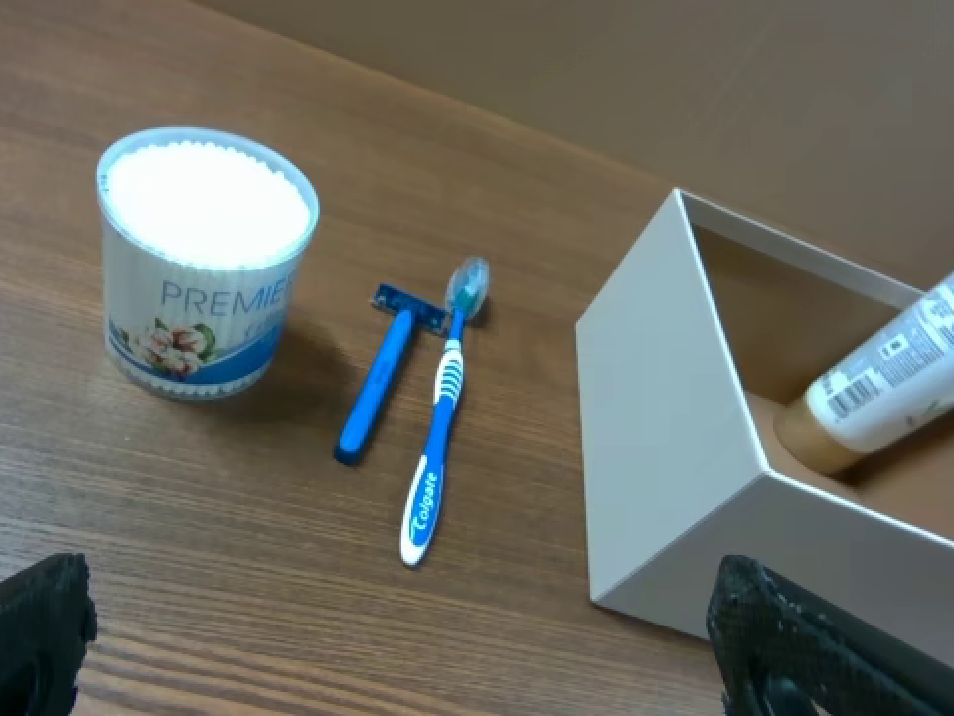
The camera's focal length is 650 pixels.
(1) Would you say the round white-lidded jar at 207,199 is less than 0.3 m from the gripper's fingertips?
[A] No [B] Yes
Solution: B
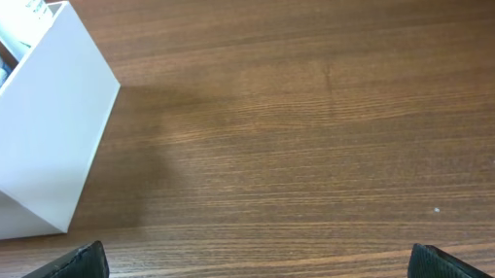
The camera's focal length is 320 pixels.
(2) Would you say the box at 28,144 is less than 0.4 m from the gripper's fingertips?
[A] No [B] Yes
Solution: B
